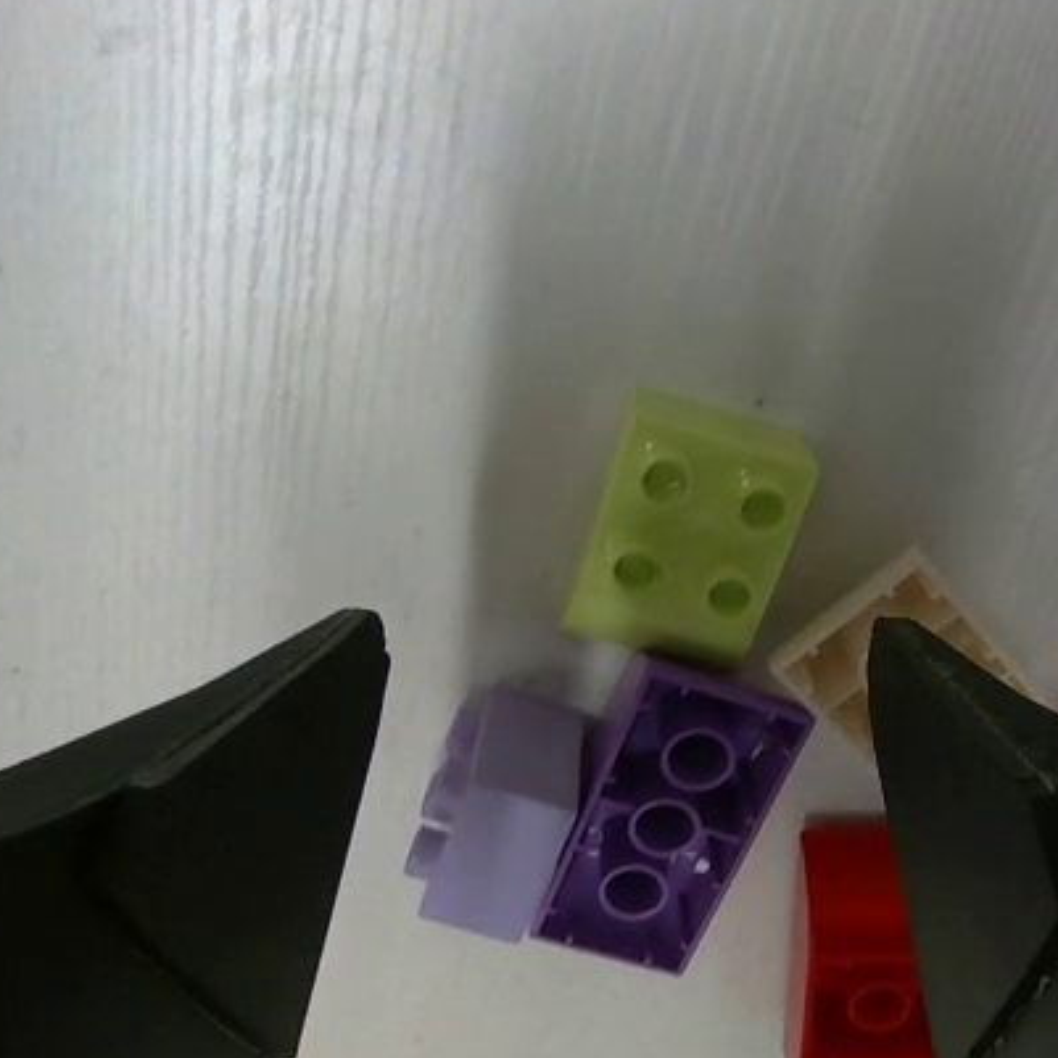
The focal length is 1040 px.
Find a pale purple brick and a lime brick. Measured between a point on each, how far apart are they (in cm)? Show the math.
Pale purple brick: at (499, 811), depth ≈ 17.5 cm
Lime brick: at (692, 518), depth ≈ 16.7 cm
Difference across the image ≈ 5.9 cm
Depth difference = 17.5 - 16.7 = 0.8 cm
Total distance = √(difference across the image² + depth difference²) = √(5.9² + 0.8²) = 6.0 cm
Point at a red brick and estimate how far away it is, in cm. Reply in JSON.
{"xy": [877, 993], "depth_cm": 20.9}
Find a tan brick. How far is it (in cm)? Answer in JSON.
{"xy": [835, 658], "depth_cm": 17.8}
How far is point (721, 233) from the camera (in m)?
0.169
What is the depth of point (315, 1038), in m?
0.235
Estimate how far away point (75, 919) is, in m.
0.074
